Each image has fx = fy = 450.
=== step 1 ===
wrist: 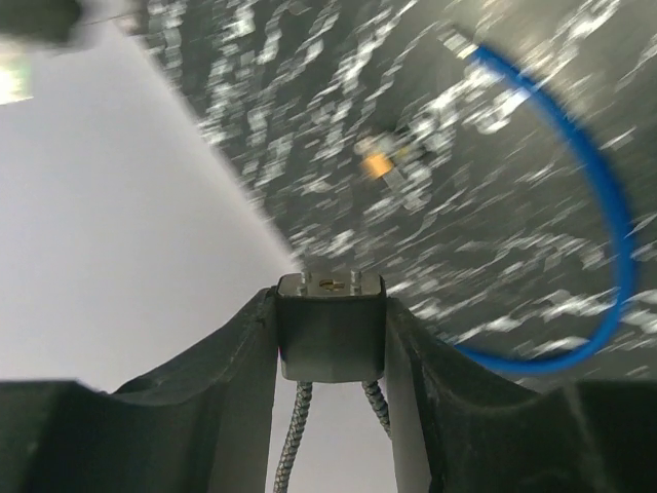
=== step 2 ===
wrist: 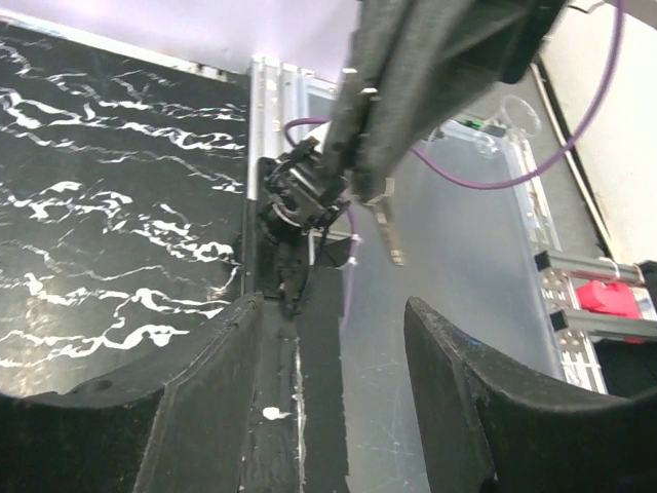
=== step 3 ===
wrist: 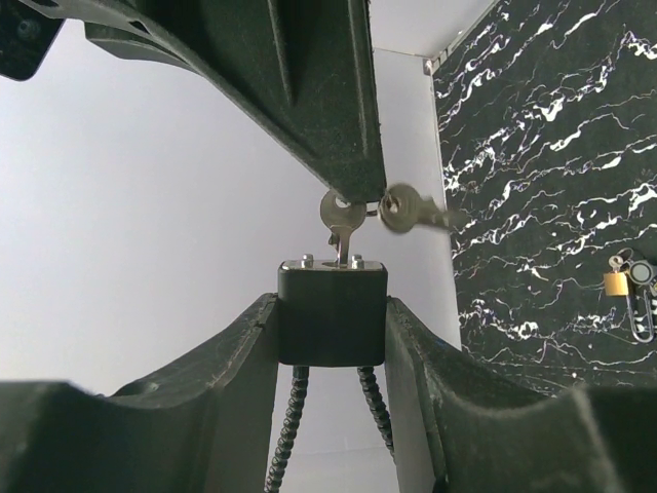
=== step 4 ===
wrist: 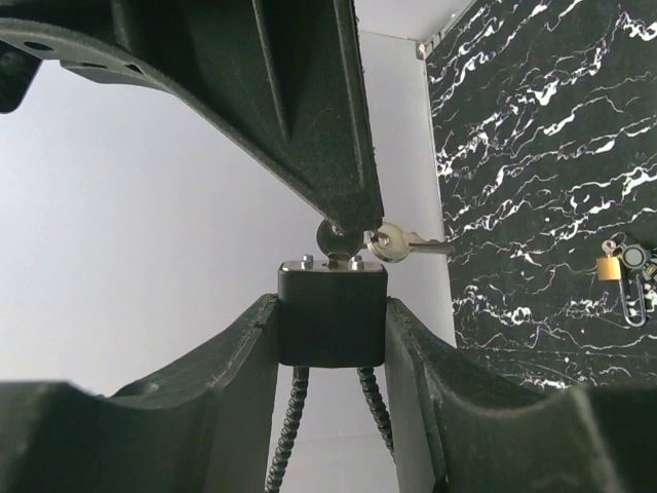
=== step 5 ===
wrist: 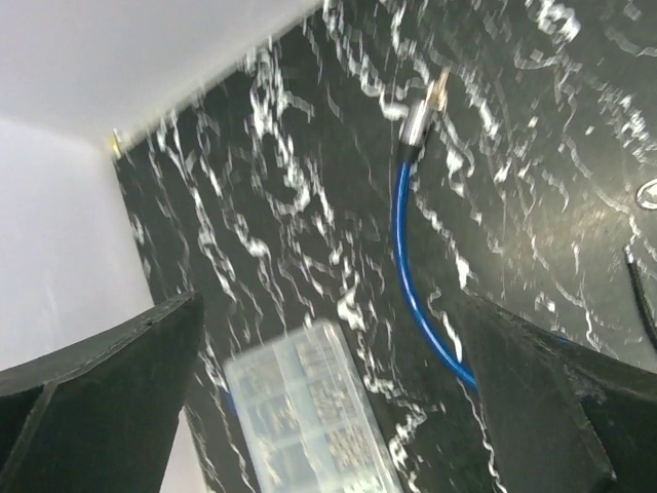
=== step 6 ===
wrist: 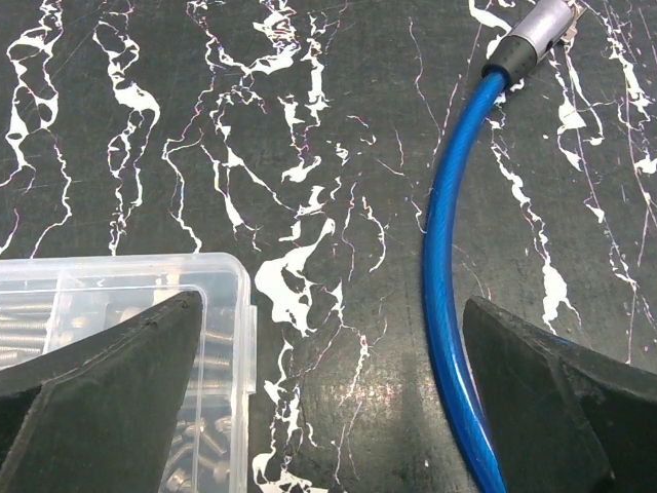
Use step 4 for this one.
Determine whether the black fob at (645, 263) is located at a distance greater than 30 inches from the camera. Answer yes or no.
no

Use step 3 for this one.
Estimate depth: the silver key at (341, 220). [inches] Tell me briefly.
It's about 5.5 inches away.

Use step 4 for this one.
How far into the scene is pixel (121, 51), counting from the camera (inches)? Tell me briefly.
Roughly 4.7 inches.

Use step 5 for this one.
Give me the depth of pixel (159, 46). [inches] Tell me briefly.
Close to 21.2 inches.

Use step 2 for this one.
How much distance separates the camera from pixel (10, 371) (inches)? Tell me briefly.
Close to 15.5 inches.

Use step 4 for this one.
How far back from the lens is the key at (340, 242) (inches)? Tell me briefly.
Its depth is about 5.4 inches.

